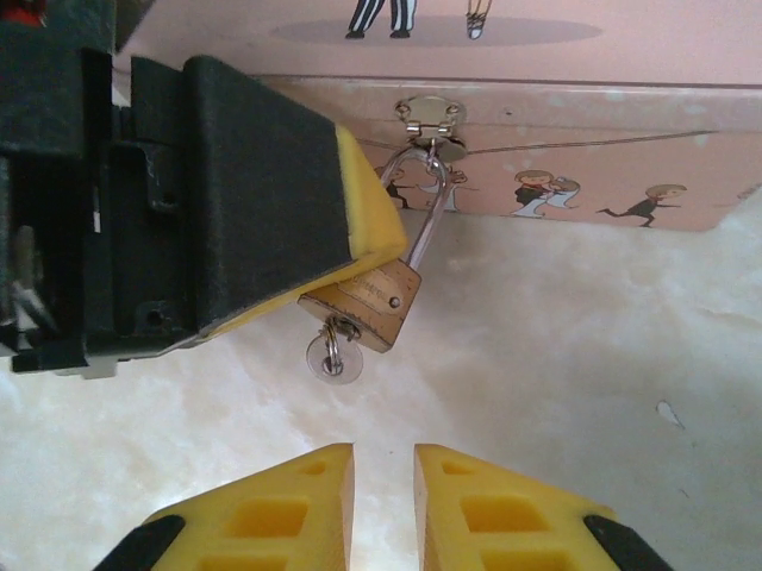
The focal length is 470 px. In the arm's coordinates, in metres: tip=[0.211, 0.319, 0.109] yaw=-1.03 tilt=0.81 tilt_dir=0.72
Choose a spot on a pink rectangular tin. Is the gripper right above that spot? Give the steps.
Pink rectangular tin: pixel (572, 131)
Going straight down, the gripper lands at: (428, 463)
Gap right in the picture ≈ 0.054 m
Gap up in the picture ≈ 0.095 m
Picture right, in the arm's axes = (cos(yaw), sin(yaw)) = (cos(-1.03), sin(-1.03)) = (0.515, -0.857)
Picture up, in the arm's axes = (-sin(yaw), cos(yaw)) = (0.857, 0.515)
Move = gap right × picture right + gap up × picture up = 0.054 × (0.515, -0.857) + 0.095 × (0.857, 0.515) = (0.109, 0.003) m
Goal = tip + move = (0.211, 0.319) + (0.109, 0.003) = (0.320, 0.322) m
Length of the move = √(0.109² + 0.003²) = 0.109 m
Lined up (within 0.02 m)? 0.109 ≥ 0.02, so no
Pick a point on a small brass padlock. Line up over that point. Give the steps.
Small brass padlock: pixel (372, 303)
Going straight down, the gripper lands at: (428, 463)
Gap right in the picture ≈ -0.007 m
Gap up in the picture ≈ 0.043 m
Picture right, in the arm's axes = (cos(yaw), sin(yaw)) = (cos(-1.03), sin(-1.03)) = (0.515, -0.857)
Picture up, in the arm's axes = (-sin(yaw), cos(yaw)) = (0.857, 0.515)
Move = gap right × picture right + gap up × picture up = -0.007 × (0.515, -0.857) + 0.043 × (0.857, 0.515) = (0.033, 0.028) m
Goal = tip + move = (0.211, 0.319) + (0.033, 0.028) = (0.244, 0.347) m
Length of the move = √(0.033² + 0.028²) = 0.043 m
Already lined up (within 0.02 m)? 0.043 ≥ 0.02, so no
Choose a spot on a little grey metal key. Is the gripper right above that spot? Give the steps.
Little grey metal key: pixel (331, 355)
Going straight down, the gripper lands at: (428, 463)
Gap right in the picture ≈ -0.021 m
Gap up in the picture ≈ 0.030 m
Picture right, in the arm's axes = (cos(yaw), sin(yaw)) = (cos(-1.03), sin(-1.03)) = (0.515, -0.857)
Picture up, in the arm's axes = (-sin(yaw), cos(yaw)) = (0.857, 0.515)
Move = gap right × picture right + gap up × picture up = -0.021 × (0.515, -0.857) + 0.030 × (0.857, 0.515) = (0.015, 0.033) m
Goal = tip + move = (0.211, 0.319) + (0.015, 0.033) = (0.226, 0.352) m
Length of the move = √(0.015² + 0.033²) = 0.036 m
Lined up (within 0.02 m)? 0.036 ≥ 0.02, so no
